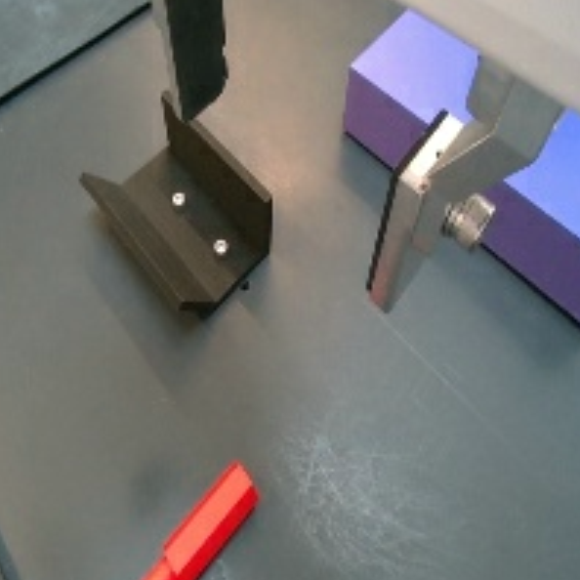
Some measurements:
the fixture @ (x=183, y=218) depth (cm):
35.6
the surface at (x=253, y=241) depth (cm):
35.0
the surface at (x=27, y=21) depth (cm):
40.9
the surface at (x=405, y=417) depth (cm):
30.8
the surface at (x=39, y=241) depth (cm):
34.8
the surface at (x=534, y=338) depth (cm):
33.8
